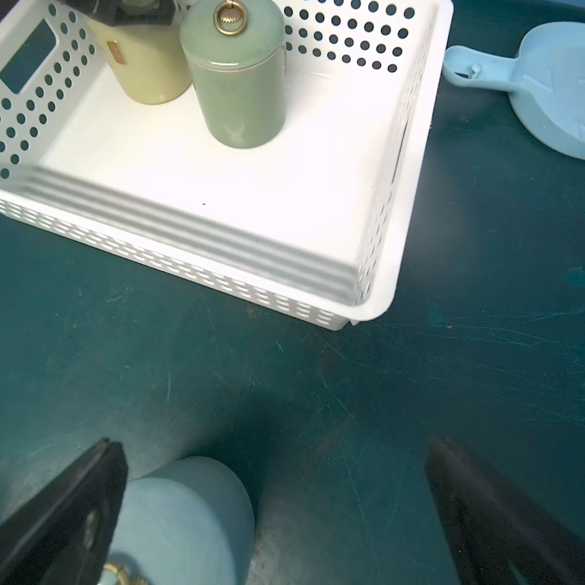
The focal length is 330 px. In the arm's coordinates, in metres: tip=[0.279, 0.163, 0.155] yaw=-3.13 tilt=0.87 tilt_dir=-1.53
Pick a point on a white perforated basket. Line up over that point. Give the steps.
White perforated basket: at (278, 222)
Going straight down, the gripper lands at: (284, 447)
Error right in the picture ≈ -0.005 m
Error up in the picture ≈ 0.167 m
Picture right, in the arm's axes = (cos(yaw), sin(yaw)) = (cos(-3.13), sin(-3.13)) = (-1.000, -0.012)
Picture up, in the arm's axes = (-sin(yaw), cos(yaw)) = (0.012, -1.000)
Move = error right · picture right + error up · picture up = -0.005 · (-1.000, -0.012) + 0.167 · (0.012, -1.000) = (0.007, -0.167) m
Goal = tip + move = (0.279, 0.163) + (0.007, -0.167) = (0.286, -0.004) m
Length of the move = √(0.007² + (-0.167)²) = 0.167 m
Already lined up (within 0.02 m)? 0.167 ≥ 0.02, so no
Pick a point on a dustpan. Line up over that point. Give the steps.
Dustpan: at (570, 80)
Going straight down, the gripper lands at: (284, 447)
Error right in the picture ≈ 0.284 m
Error up in the picture ≈ 0.308 m
Picture right, in the arm's axes = (cos(yaw), sin(yaw)) = (cos(-3.13), sin(-3.13)) = (-1.000, -0.012)
Picture up, in the arm's axes = (-sin(yaw), cos(yaw)) = (0.012, -1.000)
Move = error right · picture right + error up · picture up = 0.284 · (-1.000, -0.012) + 0.308 · (0.012, -1.000) = (-0.280, -0.311) m
Goal = tip + move = (0.279, 0.163) + (-0.280, -0.311) = (-0.001, -0.148) m
Length of the move = √((-0.280)² + (-0.311)²) = 0.418 m
Already lined up (within 0.02 m)? 0.418 ≥ 0.02, so no
